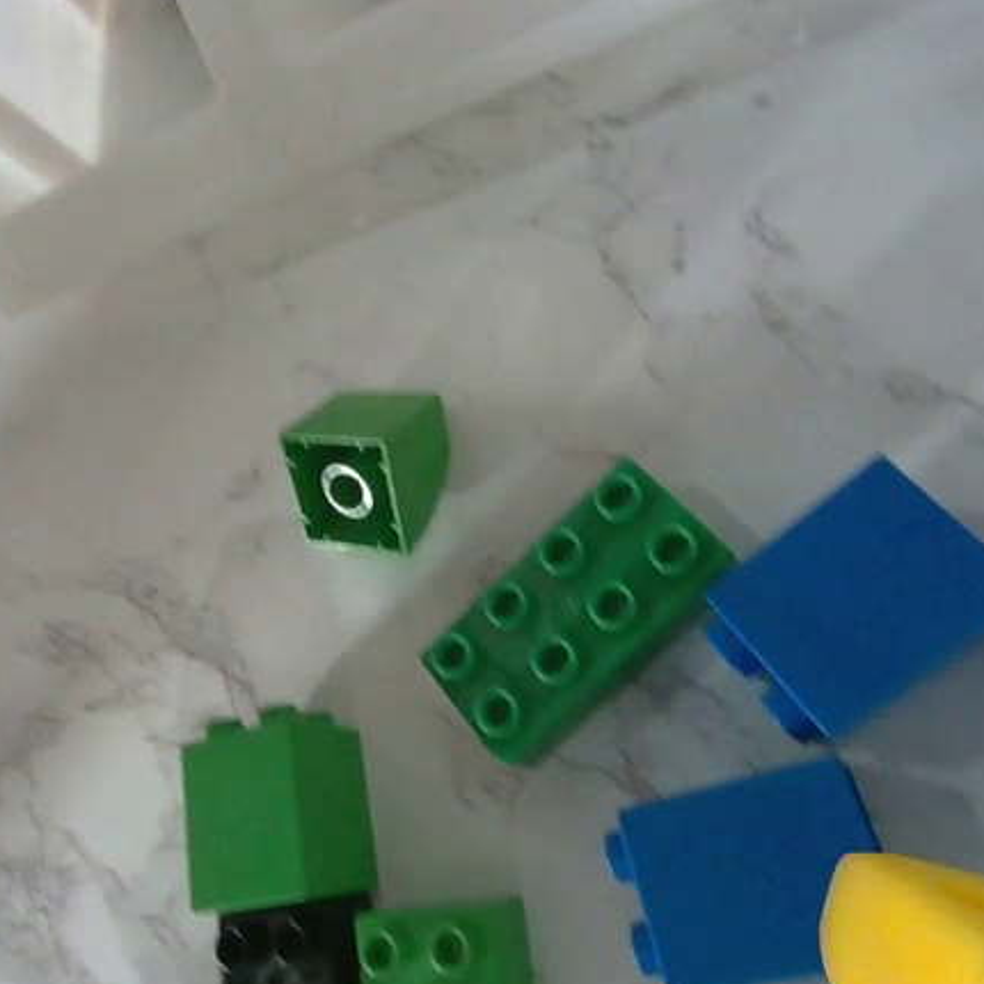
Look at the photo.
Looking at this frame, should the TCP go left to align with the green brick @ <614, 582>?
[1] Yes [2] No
2
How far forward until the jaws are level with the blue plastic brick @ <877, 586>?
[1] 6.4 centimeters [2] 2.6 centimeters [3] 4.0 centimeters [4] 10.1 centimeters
1
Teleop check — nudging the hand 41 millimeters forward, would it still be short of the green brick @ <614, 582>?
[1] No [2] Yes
2
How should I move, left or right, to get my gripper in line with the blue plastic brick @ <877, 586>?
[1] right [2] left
1
